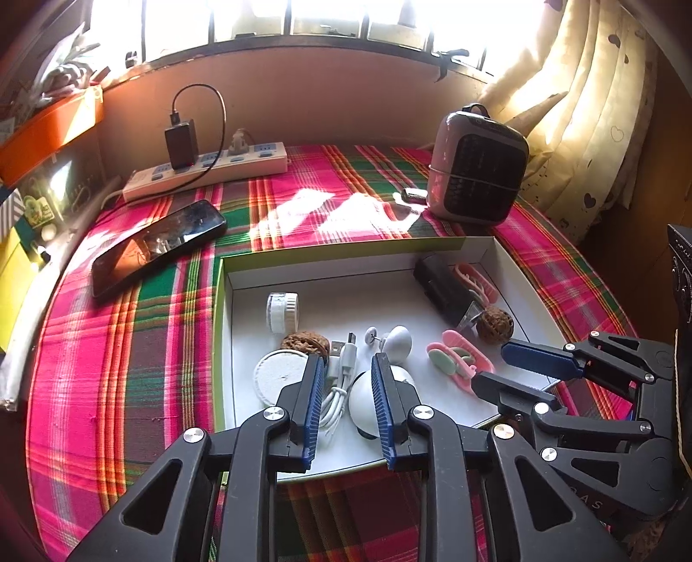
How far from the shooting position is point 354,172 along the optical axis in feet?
1.194

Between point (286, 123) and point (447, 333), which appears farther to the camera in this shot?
point (286, 123)

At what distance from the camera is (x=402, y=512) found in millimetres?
112

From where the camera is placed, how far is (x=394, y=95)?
40.8 cm

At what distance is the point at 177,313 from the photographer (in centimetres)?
18.1

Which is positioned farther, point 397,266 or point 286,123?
point 286,123

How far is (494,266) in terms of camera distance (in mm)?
229

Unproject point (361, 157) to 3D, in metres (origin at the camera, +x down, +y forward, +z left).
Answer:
(-0.231, 0.409, -0.027)

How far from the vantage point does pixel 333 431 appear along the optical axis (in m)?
0.140

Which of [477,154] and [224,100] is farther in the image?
[224,100]

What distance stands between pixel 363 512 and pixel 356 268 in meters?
0.176

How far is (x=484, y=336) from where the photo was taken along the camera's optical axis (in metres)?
0.182

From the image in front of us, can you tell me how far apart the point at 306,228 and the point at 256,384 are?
17.5 centimetres

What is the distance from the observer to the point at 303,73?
350mm

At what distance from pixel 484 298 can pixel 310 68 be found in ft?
1.529

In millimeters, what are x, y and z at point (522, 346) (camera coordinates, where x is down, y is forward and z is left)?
(33, 138, -110)

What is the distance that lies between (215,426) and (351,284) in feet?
0.483

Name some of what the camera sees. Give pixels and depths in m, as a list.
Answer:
- dark phone (158, 247): 0.212 m
- shallow tray (223, 329): 0.154 m
- small heater (476, 177): 0.246 m
- white power strip (245, 166): 0.315 m
- counter (130, 355): 0.152 m
